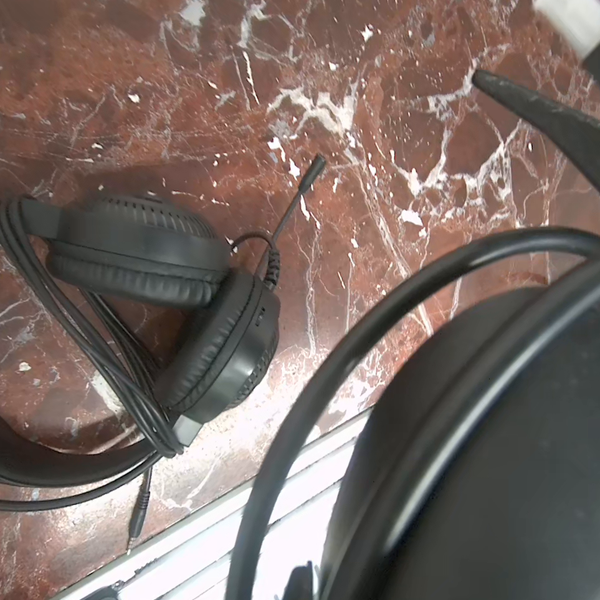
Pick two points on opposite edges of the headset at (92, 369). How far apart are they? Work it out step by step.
Real size ≈ 16.5 cm
Endpoints: (69, 207), (110, 491)
Size in pixels = sqrt((110 - 69)^2 + (491 - 207)^2) = 287 px
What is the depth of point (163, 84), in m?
0.31
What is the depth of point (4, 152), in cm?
26.6
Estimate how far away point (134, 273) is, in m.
0.22
